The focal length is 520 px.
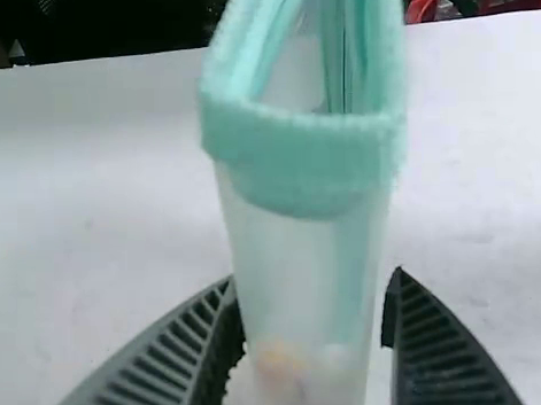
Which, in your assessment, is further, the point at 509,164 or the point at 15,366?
the point at 509,164

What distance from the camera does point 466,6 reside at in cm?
202.3

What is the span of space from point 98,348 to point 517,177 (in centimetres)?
31.0

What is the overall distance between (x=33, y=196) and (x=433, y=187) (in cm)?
28.8

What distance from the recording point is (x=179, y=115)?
437 millimetres

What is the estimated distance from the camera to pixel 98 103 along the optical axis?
447mm

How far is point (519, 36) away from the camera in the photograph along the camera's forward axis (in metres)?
0.527

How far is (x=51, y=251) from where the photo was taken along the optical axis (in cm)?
34.0

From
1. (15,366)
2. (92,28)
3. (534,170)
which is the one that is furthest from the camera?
(92,28)

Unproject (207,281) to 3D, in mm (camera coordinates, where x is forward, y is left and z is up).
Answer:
(322, 39, -49)

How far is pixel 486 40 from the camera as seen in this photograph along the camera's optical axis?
0.521 metres

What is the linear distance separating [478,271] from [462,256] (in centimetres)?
1.4

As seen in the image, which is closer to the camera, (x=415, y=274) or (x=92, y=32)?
(x=415, y=274)

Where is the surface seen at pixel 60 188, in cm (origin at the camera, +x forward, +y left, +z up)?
(37.9, 15.2, 1.0)

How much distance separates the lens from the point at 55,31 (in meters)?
0.640

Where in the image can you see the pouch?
(303, 140)

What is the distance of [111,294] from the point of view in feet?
1.041

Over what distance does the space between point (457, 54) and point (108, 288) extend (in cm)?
38.9
